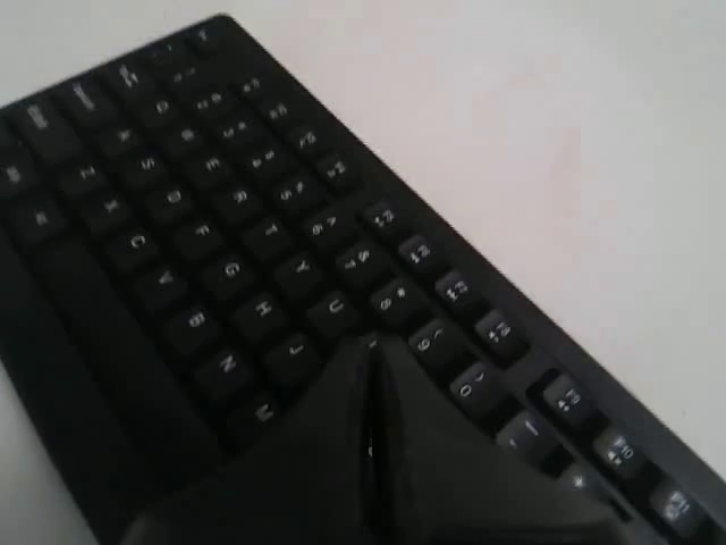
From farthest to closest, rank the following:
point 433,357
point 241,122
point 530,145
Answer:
point 530,145
point 241,122
point 433,357

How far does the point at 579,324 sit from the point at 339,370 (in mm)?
143

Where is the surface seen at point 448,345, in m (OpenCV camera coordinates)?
(0.027, 0.031, 0.178)

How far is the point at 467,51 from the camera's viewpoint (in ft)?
0.947

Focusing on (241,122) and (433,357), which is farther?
(241,122)

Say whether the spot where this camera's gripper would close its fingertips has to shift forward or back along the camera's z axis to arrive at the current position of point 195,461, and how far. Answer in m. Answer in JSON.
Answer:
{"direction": "forward", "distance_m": 0.038}

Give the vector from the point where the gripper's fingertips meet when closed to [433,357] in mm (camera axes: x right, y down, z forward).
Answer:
(21, 0, 55)

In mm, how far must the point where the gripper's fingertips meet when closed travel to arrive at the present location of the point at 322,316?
64

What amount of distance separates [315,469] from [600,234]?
201mm

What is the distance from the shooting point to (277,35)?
283mm

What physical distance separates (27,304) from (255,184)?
8.5 centimetres

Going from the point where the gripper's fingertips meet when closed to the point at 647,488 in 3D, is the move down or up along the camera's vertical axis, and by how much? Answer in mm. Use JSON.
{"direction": "down", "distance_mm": 33}

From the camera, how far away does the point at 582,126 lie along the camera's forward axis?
26.7cm

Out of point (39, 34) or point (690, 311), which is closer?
point (690, 311)

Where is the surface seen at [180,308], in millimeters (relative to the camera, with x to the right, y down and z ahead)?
(-59, 19, 181)

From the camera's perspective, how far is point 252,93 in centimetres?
23.4

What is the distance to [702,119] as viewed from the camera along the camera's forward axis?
0.905ft

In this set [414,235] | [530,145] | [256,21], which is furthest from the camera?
[256,21]

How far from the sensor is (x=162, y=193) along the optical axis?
0.204 m

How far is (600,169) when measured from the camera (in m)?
0.253

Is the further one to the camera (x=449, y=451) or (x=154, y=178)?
(x=154, y=178)

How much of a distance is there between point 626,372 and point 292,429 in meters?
0.165

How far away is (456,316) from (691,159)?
0.515ft

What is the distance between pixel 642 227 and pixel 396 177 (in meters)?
0.109

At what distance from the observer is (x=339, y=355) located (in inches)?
4.09

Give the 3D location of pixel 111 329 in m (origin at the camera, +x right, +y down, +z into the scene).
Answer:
(-0.079, 0.025, 0.177)

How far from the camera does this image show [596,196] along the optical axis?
0.803 feet
